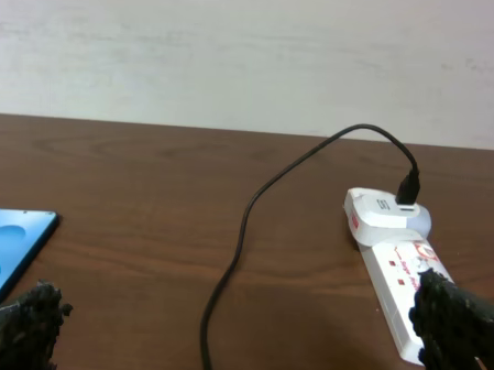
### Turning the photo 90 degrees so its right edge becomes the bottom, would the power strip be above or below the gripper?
Below.

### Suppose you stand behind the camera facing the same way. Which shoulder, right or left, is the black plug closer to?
Right.

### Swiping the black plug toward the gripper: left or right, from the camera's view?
Left.

